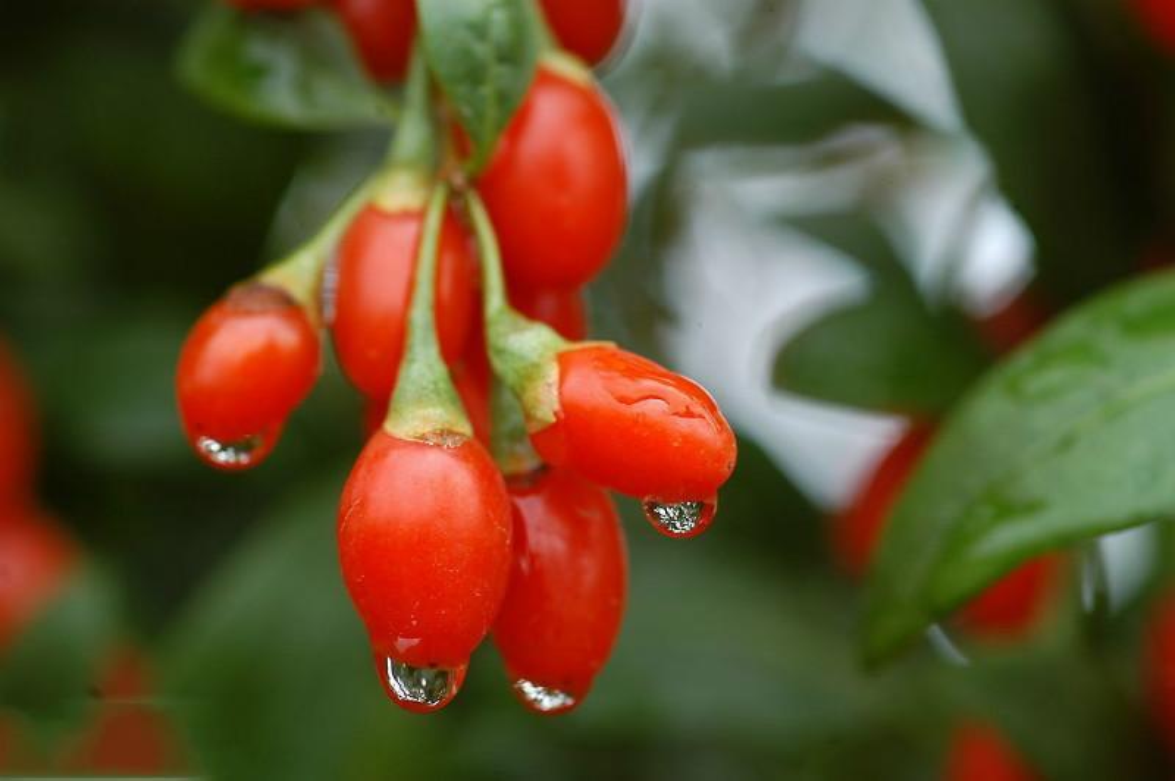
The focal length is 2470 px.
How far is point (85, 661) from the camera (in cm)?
24.1
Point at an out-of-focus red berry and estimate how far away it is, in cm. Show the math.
Location: (561, 590)
Edges: (550, 711), (570, 473)
Span in pixels = sqrt((570 - 550)^2 + (711 - 473)^2) = 239 px
Real span: about 1.6 cm
Distance from the camera = focal length * real span / span in pixels = 2470 * 1.6 / 239 = 16.5 cm
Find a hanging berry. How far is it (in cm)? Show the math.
Location: (557, 182)
Edges: (548, 285), (566, 59)
Span in pixels = sqrt((566 - 548)^2 + (285 - 59)^2) = 227 px
Real span: about 1.5 cm
Distance from the camera = focal length * real span / span in pixels = 2470 * 1.5 / 227 = 16.3 cm
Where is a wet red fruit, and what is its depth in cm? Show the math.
Location: (423, 560)
Edges: (423, 442), (426, 709)
Span in pixels = sqrt((426 - 423)^2 + (709 - 442)^2) = 267 px
Real span: about 1.6 cm
Distance from the camera = focal length * real span / span in pixels = 2470 * 1.6 / 267 = 14.8 cm
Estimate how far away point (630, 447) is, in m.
0.152
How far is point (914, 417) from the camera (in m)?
0.229
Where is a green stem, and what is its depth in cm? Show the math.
Location: (422, 350)
Edges: (425, 438), (436, 185)
Span in pixels = sqrt((436 - 425)^2 + (438 - 185)^2) = 253 px
Real span: about 1.6 cm
Distance from the camera = focal length * real span / span in pixels = 2470 * 1.6 / 253 = 15.6 cm
